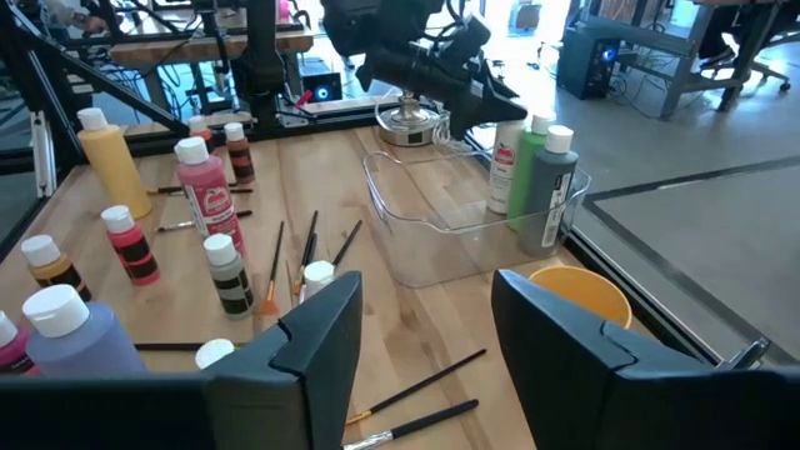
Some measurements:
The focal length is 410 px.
Q: Can you tell me if the green paint bottle at pixel (534,136) is right or left of the white cap at pixel (54,308) in this shot?
A: Right
Q: does moving the green paint bottle at pixel (534,136) to the white cap at pixel (54,308) mean bringing it closer to the camera or farther from the camera?
A: Closer
Q: which way do i move the gripper sideways to get away from the grey bottle at pixel (554,164)?
A: Left
Q: In the camera frame, which vertical direction should the end effector take to avoid the blue bottle at pixel (79,345): down or up?
A: Up
Q: Relative to where the green paint bottle at pixel (534,136) is, is the blue bottle at pixel (79,345) farther from the lens or closer to it?
A: Closer
Q: If the robot picked up the grey bottle at pixel (554,164) and carried it over to the blue bottle at pixel (79,345), would it move up or down in the image?
A: Down
Q: To place the green paint bottle at pixel (534,136) at the white cap at pixel (54,308), would a person move it down or up in the picture?
A: Down
